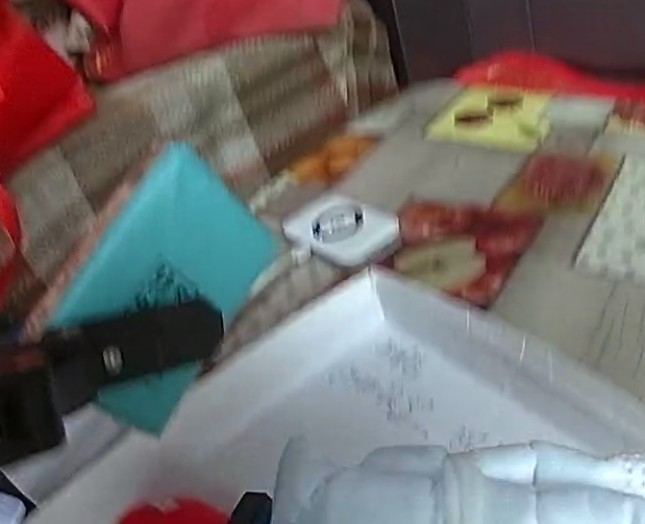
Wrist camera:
1. Is the distance from the camera to the surface at <37, 138> smaller than the distance from the camera to the surface at <421, 295>? Answer yes or no.
No.
2. The surface at <498, 144> is how far from the surface at <195, 181> in cm? A rough figure will do.
43cm.
3. depth from camera for the surface at <195, 181>
Report lengths in cm. A rough figure will do.
16cm.
4. What depth does the camera see the surface at <480, 137> at in cm? A rough figure will do.
55cm.
5. What's the distance to the surface at <498, 144> from the camera position in cm? A rough figure will do.
53cm.
6. Tell me if the surface at <565, 387> is nearer to the camera than 37cm. Answer yes or no.
Yes.
7. Estimate how far from the lens the surface at <227, 305> is. Report lengths in cm. A rough figure will do.
18cm.
